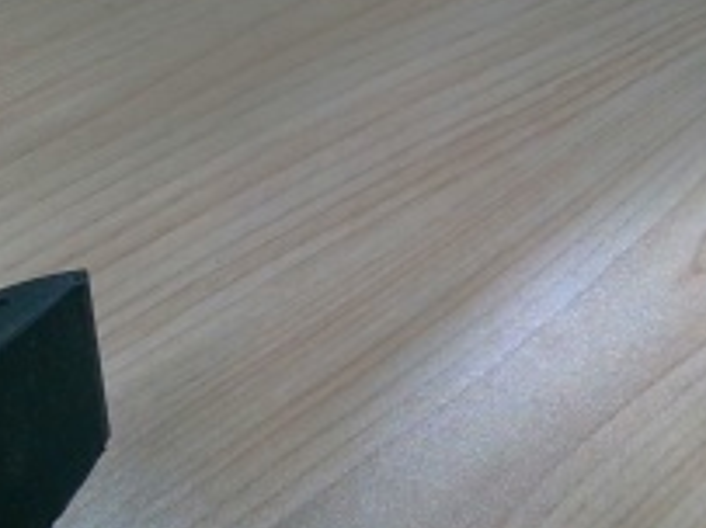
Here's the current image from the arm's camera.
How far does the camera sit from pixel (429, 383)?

I'd say 12.8 centimetres.

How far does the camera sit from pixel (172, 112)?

I'd say 17.4 centimetres.

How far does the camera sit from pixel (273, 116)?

I'd say 17.2 centimetres.

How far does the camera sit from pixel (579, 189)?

I'd say 15.3 centimetres.

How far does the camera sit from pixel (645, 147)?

I'd say 15.9 centimetres.

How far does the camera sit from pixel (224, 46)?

I'd say 18.8 centimetres.

